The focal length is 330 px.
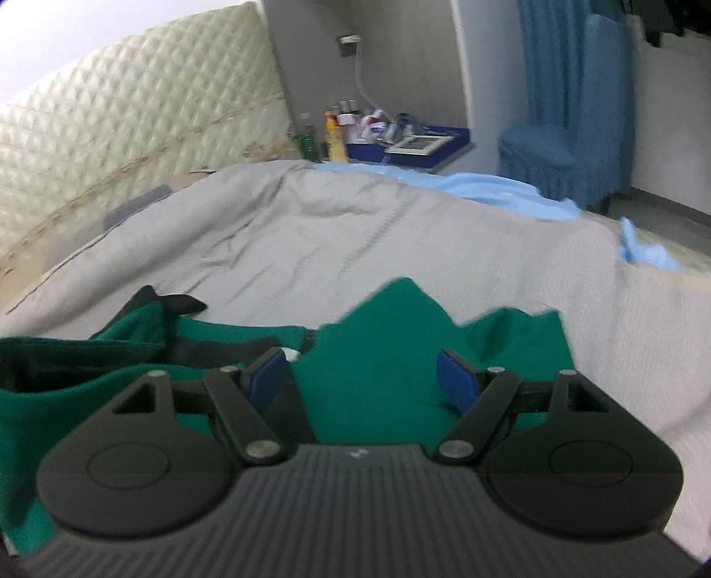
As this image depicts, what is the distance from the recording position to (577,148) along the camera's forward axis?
92.7cm

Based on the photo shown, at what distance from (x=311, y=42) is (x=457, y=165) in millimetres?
693

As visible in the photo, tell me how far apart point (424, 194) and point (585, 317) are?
31.4 cm

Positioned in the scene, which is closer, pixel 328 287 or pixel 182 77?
pixel 328 287

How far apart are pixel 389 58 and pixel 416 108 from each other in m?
0.23

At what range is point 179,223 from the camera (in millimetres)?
488

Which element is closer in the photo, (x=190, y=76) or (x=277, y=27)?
(x=190, y=76)

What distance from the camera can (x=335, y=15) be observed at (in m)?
0.97

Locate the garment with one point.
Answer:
(378, 356)

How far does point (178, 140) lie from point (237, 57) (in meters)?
0.30

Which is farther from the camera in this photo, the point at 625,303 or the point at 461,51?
the point at 461,51

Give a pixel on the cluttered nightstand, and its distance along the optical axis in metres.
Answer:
(400, 138), 1.032 metres

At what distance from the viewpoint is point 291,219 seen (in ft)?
1.72

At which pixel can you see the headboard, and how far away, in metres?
(133, 98), 0.593 metres

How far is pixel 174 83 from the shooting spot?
0.66 m

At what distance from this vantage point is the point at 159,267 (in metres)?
0.48

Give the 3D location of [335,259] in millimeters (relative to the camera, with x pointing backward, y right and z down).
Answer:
(-425, -32, -24)

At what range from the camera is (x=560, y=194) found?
1054mm

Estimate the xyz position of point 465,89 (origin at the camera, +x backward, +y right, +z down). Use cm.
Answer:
(-96.6, 36.4, -65.6)

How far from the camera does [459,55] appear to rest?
892 mm
